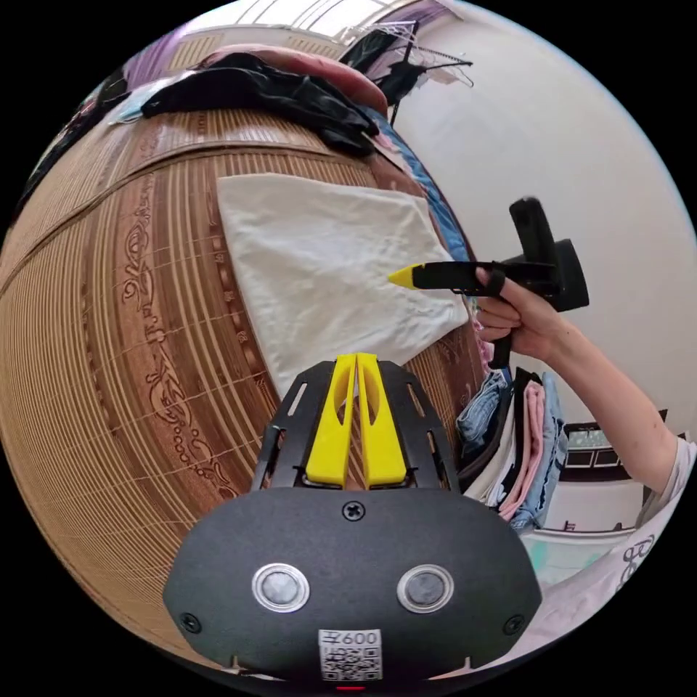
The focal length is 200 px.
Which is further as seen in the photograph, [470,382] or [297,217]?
[470,382]

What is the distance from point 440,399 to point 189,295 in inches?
23.26

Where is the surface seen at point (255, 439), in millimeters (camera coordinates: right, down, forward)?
(-138, 119, 258)

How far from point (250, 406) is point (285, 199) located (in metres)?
0.335

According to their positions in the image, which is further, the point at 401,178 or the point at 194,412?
the point at 401,178

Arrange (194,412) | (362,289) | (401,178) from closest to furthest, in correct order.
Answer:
(194,412), (362,289), (401,178)

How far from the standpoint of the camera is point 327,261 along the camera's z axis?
322mm

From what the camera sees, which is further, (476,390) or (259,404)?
(476,390)

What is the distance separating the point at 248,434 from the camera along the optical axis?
0.254 metres

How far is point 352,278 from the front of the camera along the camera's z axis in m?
0.350

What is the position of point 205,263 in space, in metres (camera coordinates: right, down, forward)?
(-0.217, -0.135, 0.236)

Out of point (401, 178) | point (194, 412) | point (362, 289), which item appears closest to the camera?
point (194, 412)

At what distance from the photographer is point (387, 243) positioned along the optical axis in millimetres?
417

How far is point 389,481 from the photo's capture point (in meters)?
0.062

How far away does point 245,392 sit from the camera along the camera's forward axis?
0.853ft

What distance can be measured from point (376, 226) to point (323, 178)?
0.543 feet

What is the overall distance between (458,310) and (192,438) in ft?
2.312

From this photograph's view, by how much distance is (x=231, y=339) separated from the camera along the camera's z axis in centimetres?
25.7

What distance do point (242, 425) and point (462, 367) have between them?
2.073 feet

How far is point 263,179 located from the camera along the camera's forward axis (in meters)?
0.241

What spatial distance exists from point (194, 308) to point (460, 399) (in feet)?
2.297

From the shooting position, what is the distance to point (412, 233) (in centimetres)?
47.3

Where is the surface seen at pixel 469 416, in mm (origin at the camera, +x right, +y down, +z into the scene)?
(351, 183, 545)
